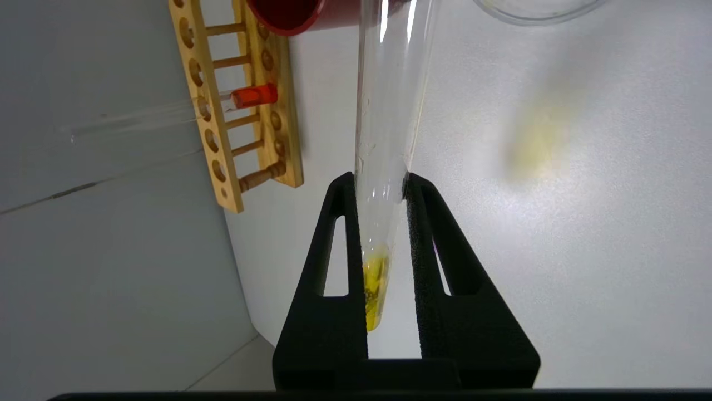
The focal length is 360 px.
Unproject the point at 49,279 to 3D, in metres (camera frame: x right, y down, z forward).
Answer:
(-0.380, 0.102, 0.446)

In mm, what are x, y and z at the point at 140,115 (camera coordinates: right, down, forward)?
(-279, -109, 469)

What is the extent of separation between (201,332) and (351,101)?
539 mm

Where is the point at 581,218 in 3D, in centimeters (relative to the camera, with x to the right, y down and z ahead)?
(14.0, 1.2, 21.8)

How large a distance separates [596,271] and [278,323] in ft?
1.741

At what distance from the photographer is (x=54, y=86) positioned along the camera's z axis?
397 millimetres

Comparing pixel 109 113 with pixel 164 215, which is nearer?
pixel 109 113

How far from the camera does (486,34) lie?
8.46 inches

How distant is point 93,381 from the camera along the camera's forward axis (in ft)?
1.699

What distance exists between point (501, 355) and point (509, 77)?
19.2cm

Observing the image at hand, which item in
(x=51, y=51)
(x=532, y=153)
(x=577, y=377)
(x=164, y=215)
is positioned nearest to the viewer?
(x=532, y=153)

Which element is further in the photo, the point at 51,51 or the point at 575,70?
the point at 51,51

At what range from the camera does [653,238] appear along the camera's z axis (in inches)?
7.71

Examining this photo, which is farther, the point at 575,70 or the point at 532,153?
the point at 532,153

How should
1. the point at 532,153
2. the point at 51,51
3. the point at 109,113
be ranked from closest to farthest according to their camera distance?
the point at 532,153, the point at 51,51, the point at 109,113

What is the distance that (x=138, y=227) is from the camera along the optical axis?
20.14 inches

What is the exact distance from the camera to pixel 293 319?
7.7 cm

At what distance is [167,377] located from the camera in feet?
2.005

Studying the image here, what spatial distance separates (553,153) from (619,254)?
0.234ft

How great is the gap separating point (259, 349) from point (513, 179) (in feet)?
2.289

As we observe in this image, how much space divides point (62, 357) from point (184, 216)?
9.48 inches

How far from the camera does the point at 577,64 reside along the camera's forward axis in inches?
7.45

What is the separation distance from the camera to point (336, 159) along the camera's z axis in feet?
1.158
